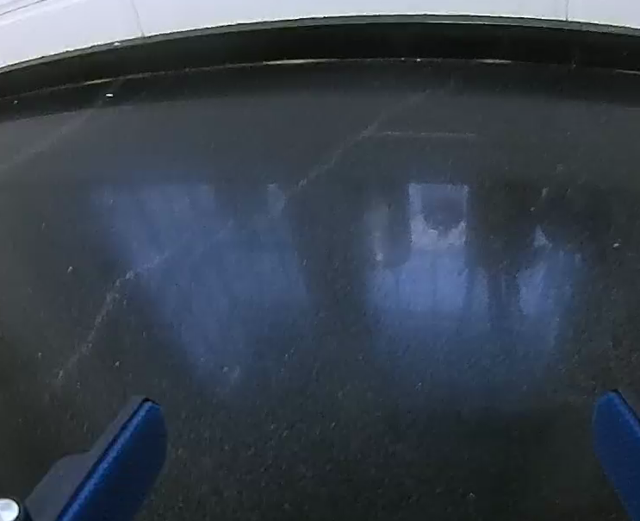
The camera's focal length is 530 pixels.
Point (313, 358) is at a depth of 267 mm.
Judging by eye, point (185, 103) is 481 mm from the camera.
Along the camera's viewing axis, point (331, 184) is 361 mm out.
In camera coordinates, point (24, 246) has a depth of 372 mm.
From the lens, point (214, 232) is about 345 mm away.
